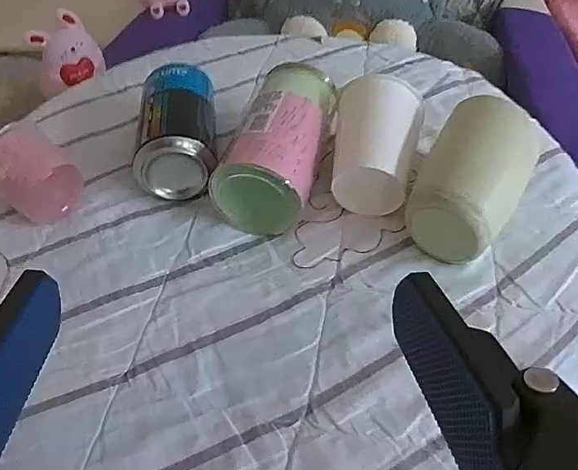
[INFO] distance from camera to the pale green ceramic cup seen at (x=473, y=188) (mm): 296
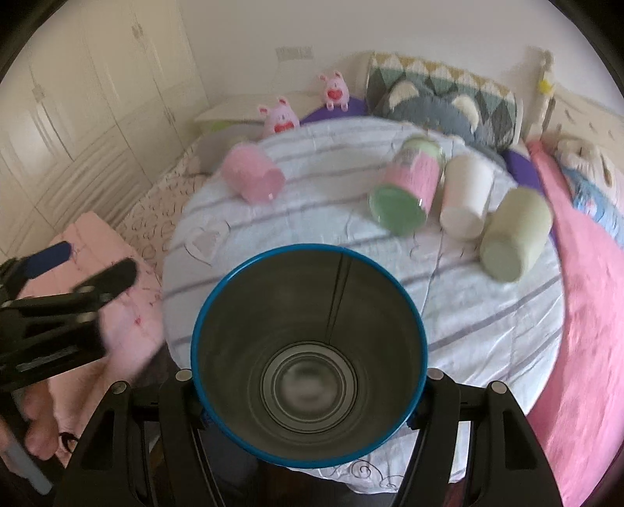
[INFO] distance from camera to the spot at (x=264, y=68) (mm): 1113
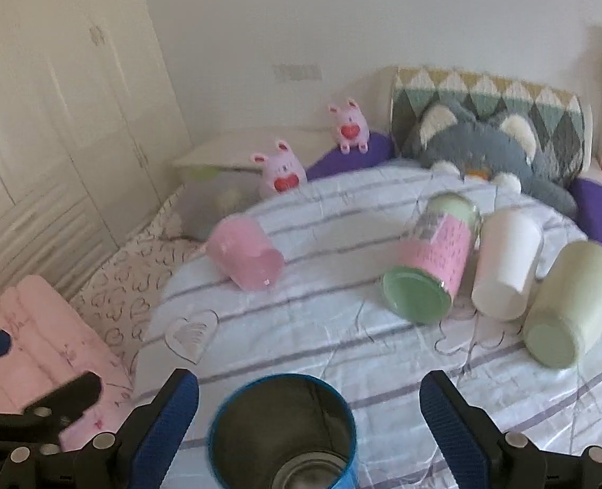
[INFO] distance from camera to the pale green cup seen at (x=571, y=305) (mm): 179
